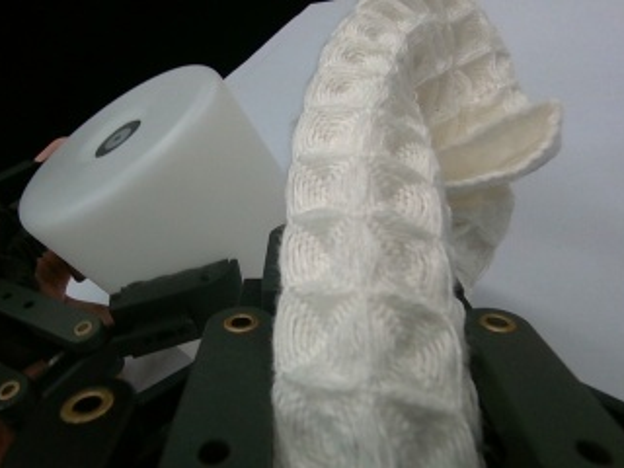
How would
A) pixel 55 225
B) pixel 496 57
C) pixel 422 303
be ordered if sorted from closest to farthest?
1. pixel 422 303
2. pixel 496 57
3. pixel 55 225

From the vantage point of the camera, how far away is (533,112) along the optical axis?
0.099 metres

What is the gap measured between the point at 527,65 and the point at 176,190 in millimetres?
241

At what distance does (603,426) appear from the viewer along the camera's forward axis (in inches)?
2.13

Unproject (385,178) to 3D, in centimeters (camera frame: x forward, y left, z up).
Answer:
(7.1, -1.2, 0.9)

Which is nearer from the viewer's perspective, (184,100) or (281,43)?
(184,100)

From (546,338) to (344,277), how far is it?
13.0cm

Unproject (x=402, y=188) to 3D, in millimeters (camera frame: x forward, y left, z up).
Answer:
(72, -15, 8)

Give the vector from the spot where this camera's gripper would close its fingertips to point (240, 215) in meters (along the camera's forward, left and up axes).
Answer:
(0.038, 0.033, 0.013)

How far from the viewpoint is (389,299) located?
6.1 cm

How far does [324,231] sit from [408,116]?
0.030 m

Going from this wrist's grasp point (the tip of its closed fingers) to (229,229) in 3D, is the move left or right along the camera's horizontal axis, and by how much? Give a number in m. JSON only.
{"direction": "left", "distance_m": 0.037}

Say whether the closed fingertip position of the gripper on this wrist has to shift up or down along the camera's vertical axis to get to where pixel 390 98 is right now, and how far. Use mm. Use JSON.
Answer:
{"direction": "up", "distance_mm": 32}

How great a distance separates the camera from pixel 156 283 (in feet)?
0.455

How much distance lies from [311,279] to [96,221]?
0.094 metres

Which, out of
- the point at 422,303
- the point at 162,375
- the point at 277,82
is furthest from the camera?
the point at 277,82

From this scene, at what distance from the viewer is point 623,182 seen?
0.605ft

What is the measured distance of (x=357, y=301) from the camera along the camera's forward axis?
6.1cm

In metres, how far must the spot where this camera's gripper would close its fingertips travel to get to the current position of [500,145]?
0.048

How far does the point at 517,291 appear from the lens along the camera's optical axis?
6.87 inches

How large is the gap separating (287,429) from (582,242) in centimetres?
16.7

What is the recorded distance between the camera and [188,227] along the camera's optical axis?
142 mm

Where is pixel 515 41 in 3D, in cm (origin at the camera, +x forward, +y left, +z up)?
(29.0, -13.9, 13.2)

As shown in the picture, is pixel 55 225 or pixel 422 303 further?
pixel 55 225

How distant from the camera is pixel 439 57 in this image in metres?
0.098

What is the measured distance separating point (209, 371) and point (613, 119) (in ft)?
0.760

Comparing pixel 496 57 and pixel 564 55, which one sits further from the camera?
pixel 564 55
